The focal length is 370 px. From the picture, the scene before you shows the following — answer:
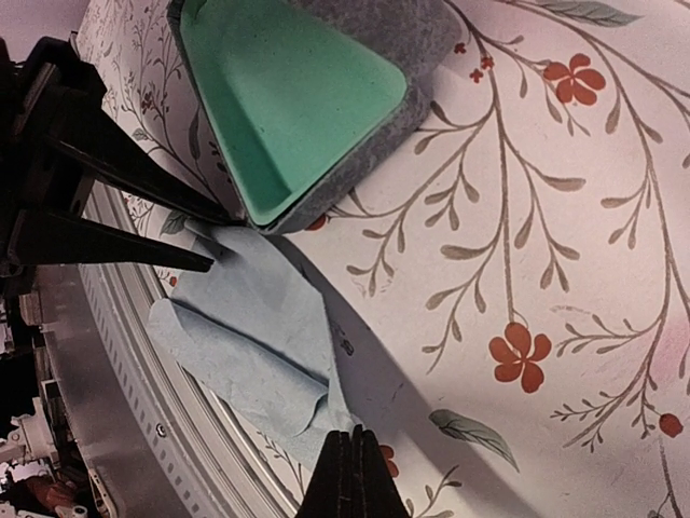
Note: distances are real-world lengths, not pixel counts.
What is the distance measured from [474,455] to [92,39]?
51.3 centimetres

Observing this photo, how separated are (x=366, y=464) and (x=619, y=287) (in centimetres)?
7.3

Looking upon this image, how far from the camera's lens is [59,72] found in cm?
10.2

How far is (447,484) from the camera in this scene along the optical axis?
99 millimetres

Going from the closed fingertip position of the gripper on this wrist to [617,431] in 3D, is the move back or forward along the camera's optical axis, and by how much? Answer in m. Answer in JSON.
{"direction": "back", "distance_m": 0.023}

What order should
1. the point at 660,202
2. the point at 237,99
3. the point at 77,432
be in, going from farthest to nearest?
the point at 77,432
the point at 237,99
the point at 660,202

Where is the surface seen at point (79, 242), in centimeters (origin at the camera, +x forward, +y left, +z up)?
(10.5, 9.3, 0.5)

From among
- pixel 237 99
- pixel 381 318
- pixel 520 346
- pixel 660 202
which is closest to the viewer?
pixel 660 202

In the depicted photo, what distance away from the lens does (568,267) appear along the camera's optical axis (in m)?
0.079

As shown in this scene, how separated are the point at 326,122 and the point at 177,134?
0.106 m

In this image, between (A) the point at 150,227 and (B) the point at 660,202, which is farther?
(A) the point at 150,227

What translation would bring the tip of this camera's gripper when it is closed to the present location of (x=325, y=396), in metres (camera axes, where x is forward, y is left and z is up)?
(0.031, 0.009, 0.003)

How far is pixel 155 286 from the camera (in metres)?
0.196

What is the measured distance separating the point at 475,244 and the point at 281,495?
14.2 cm

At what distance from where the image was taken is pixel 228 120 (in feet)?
0.439

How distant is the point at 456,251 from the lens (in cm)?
9.7

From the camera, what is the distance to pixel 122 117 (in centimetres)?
22.8

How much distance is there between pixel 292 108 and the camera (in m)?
0.124

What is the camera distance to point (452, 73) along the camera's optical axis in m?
0.093

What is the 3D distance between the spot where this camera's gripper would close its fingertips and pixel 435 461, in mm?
30

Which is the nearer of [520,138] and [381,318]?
[520,138]

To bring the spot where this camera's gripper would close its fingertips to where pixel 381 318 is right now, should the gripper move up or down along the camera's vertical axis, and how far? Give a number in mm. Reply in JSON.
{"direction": "up", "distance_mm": 33}

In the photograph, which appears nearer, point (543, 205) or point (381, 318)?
point (543, 205)

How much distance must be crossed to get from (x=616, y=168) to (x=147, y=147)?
233 mm

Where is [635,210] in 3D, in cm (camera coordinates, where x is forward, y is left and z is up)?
(6.9, -6.9, 1.1)

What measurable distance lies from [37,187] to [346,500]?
138mm

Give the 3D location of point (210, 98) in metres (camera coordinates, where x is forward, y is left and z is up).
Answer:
(0.135, 0.056, 0.065)
